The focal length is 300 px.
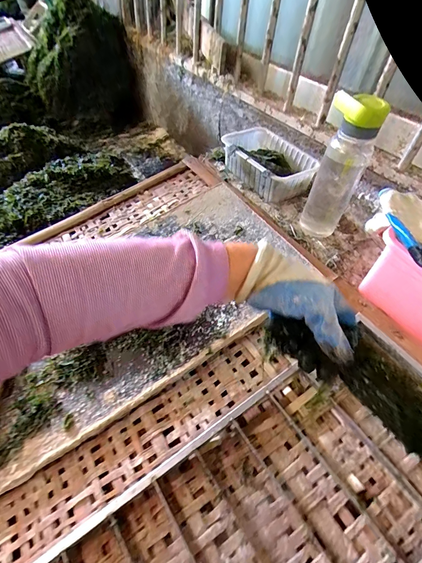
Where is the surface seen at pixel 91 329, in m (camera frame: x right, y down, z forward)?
(-0.103, 0.042, 0.254)

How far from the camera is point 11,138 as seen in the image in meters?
1.094

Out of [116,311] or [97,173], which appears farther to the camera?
[97,173]

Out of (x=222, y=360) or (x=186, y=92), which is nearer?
(x=222, y=360)

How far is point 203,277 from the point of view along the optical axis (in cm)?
26.9

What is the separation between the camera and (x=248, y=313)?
50.4 cm

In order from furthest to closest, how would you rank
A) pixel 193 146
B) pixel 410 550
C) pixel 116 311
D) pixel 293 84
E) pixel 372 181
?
pixel 193 146 → pixel 293 84 → pixel 372 181 → pixel 410 550 → pixel 116 311

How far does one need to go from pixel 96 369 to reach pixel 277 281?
353 mm

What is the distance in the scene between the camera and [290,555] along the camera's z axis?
1.128ft

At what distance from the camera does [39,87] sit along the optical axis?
4.118ft

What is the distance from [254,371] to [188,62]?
3.806 feet

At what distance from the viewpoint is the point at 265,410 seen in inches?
17.14

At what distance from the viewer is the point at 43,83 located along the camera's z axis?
1244 mm

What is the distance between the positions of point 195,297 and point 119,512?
327 millimetres

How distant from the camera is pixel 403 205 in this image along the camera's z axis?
0.517m

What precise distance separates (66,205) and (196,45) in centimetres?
72.2

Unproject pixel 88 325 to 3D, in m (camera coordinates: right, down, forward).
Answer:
(-0.104, 0.037, 0.251)

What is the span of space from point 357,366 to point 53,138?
1368 mm

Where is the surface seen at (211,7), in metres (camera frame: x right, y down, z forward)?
(0.001, -0.850, 0.917)

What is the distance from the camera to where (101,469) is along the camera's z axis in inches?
16.57

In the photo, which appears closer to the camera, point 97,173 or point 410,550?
point 410,550

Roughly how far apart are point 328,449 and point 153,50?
154.3 centimetres

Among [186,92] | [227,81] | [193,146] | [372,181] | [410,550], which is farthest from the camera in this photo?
[193,146]
